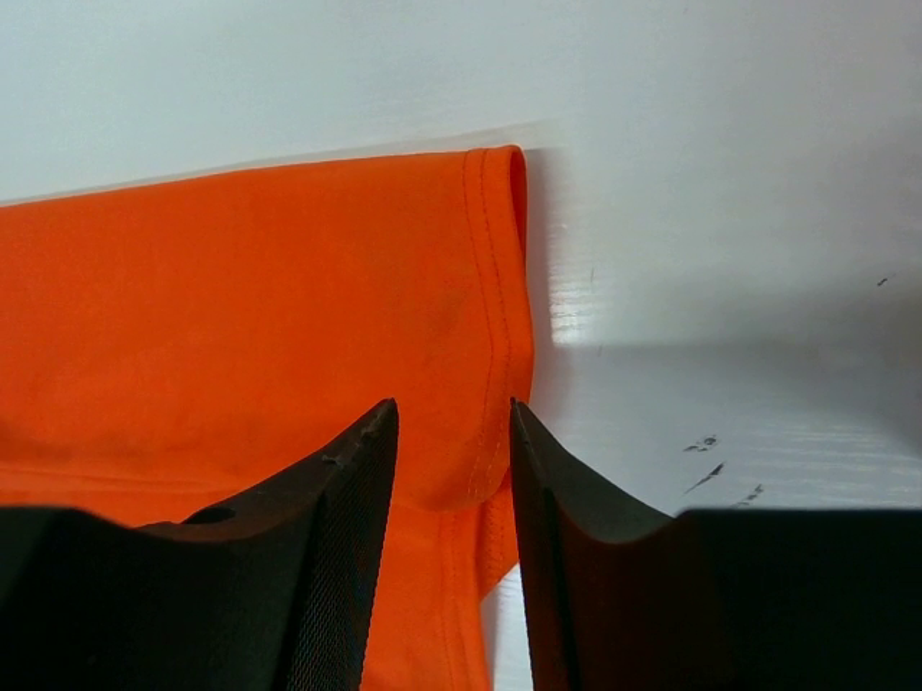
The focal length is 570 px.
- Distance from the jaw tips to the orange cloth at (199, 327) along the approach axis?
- 3.3 inches
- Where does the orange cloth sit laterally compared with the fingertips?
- left: 4.6 inches
